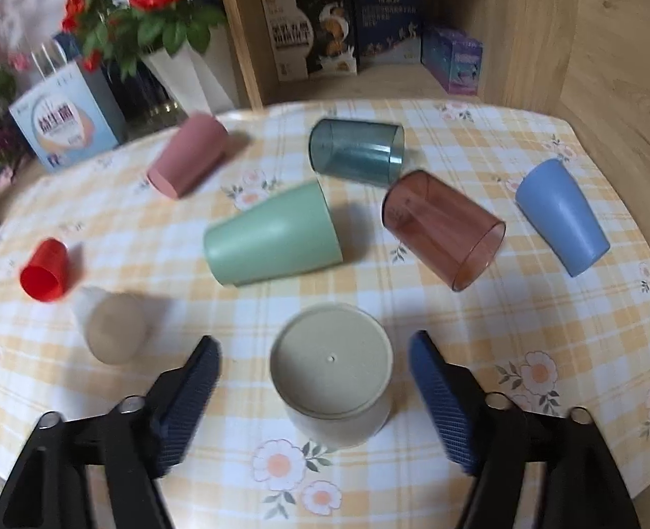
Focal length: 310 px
The camera is separated from the checked tablecloth near (419,483) by 7 inches.
The segment joining the checked tablecloth near (419,483) and the beige cup near (332,385) has a length of 5 inches.
How much farther the surface at (195,172) is than the beige cup near (332,385) from the camera: 9 inches.
The surface at (549,313) appears at a camera distance of 9 inches.
In this image, the depth of the surface at (121,163) is roughly 18 inches.
From the camera's viewpoint, the farther of the surface at (357,99) and the surface at (96,229) is the surface at (357,99).
The depth of the surface at (158,139) is 19 inches.
The estimated distance from the surface at (549,313) to the surface at (121,163) is 25 inches.
